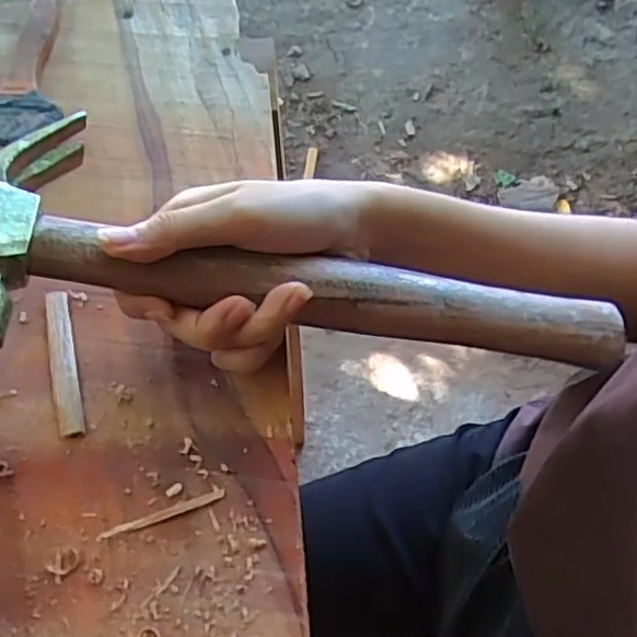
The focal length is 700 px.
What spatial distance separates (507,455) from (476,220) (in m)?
0.198

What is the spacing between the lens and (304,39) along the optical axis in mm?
1523

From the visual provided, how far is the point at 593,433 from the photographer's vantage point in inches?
12.27

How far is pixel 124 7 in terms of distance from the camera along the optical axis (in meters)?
0.465

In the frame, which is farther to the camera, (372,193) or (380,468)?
(380,468)

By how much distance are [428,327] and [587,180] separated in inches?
48.23

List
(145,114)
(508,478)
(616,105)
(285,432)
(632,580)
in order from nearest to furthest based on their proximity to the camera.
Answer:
(632,580), (285,432), (145,114), (508,478), (616,105)

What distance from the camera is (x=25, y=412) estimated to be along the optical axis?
0.337m

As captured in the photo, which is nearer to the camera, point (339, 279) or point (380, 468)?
point (339, 279)

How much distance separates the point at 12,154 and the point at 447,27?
1427 millimetres

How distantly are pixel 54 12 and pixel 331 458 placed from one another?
90.9 cm

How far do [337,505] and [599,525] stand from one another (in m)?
0.262

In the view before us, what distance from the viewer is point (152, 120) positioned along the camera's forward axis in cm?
42.0

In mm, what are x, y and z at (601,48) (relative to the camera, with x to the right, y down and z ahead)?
(614, -587, 1526)

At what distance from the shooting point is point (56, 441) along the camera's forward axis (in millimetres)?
329

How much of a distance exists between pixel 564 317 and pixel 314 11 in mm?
1393

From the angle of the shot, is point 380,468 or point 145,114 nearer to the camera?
point 145,114

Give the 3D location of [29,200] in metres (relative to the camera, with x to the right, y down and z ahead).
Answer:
(-0.124, -0.051, 0.297)

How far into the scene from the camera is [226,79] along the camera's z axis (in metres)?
0.434

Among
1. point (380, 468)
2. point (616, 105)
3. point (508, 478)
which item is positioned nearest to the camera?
point (508, 478)

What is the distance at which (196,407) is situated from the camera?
337 mm

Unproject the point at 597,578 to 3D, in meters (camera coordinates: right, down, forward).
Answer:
(0.121, 0.113, 0.313)

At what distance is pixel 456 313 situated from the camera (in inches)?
13.25
